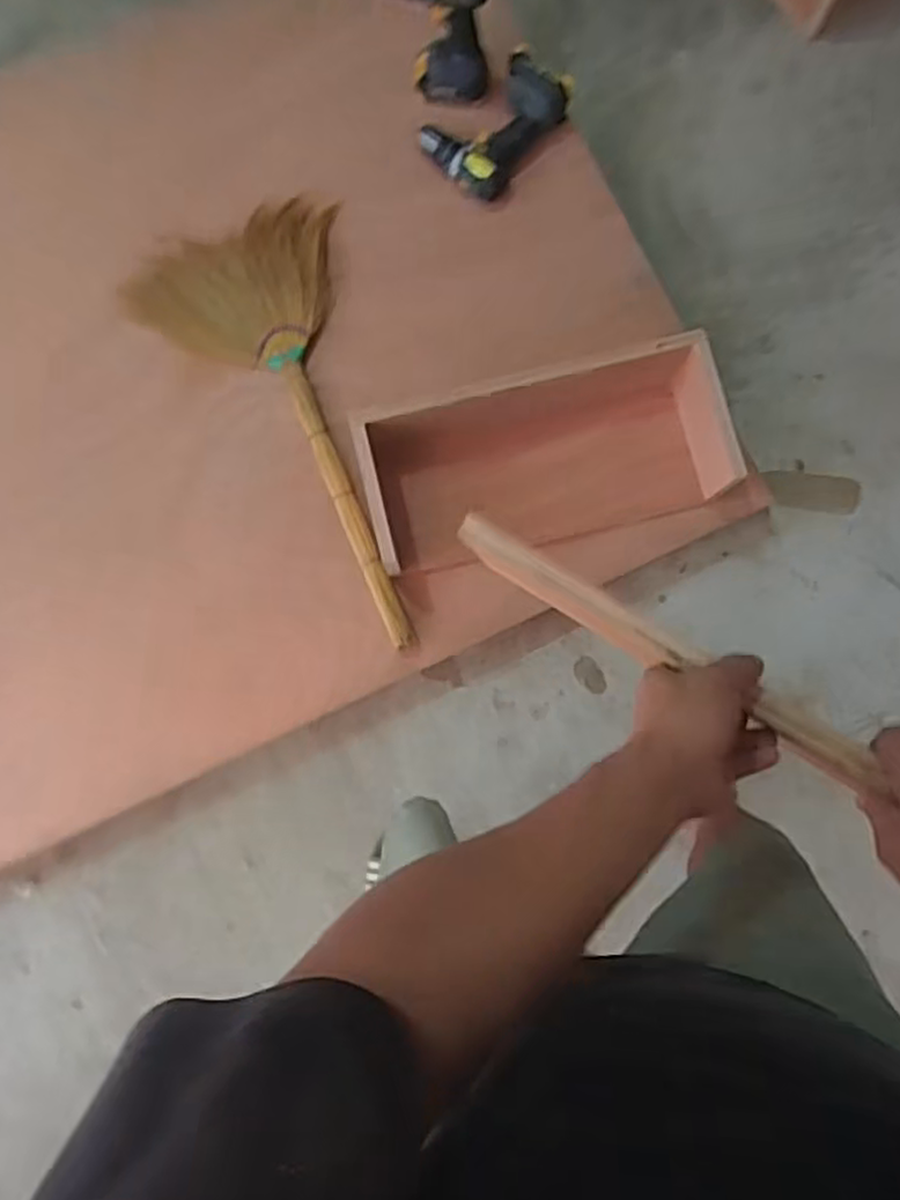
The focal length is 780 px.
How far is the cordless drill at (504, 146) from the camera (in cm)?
123.4
